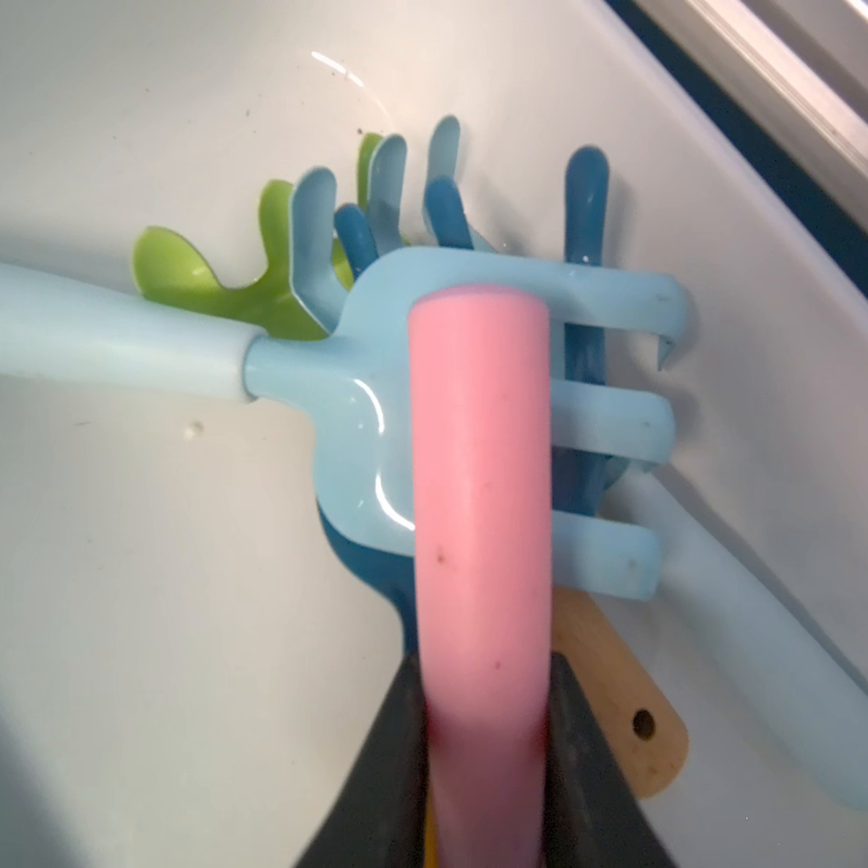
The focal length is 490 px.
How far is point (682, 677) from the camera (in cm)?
14.1
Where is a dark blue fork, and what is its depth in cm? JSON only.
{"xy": [585, 226], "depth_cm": 10.9}
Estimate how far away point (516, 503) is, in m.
0.072
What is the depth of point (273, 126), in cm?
13.5
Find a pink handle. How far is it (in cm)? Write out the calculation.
Location: (480, 489)
Opposite edges: (415, 578), (552, 576)
Apparent size = √((552 - 415)² + (578 - 576)²) = 137 px
Actual size ≈ 2.1 cm
Depth = focal length × actual size / apparent size = 490 × 2.1 / 137 = 7.5 cm
